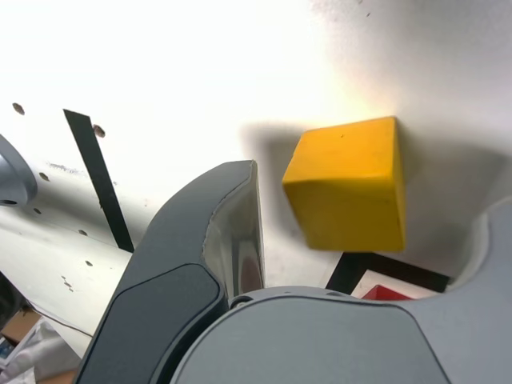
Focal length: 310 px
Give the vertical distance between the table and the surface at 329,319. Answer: 10 cm
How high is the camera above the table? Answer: 13 cm
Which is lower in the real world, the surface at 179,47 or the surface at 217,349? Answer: the surface at 179,47
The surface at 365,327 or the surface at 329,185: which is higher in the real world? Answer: the surface at 365,327
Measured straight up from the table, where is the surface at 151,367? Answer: 12 cm
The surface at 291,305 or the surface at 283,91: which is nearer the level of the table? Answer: the surface at 283,91
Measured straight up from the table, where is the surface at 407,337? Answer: 10 cm
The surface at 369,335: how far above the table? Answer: 10 cm
